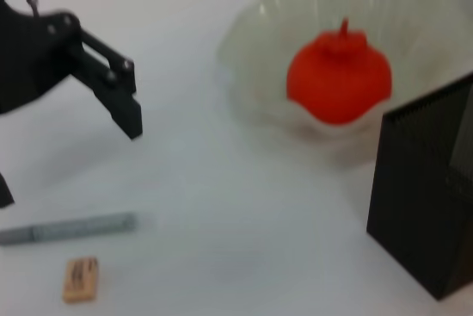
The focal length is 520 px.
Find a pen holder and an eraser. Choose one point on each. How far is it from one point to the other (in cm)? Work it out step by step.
Pen holder: at (420, 217), depth ≈ 30.9 cm
Eraser: at (82, 270), depth ≈ 38.0 cm
Difference across the image ≈ 22.0 cm
Depth difference = 38.0 - 30.9 = 7.1 cm
Distance = sqrt(difference across the image^2 + depth difference^2) = sqrt(22.0^2 + 7.1^2) = 23.1 cm
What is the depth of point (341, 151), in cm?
43.8
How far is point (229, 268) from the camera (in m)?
0.38
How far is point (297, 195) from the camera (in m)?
0.41
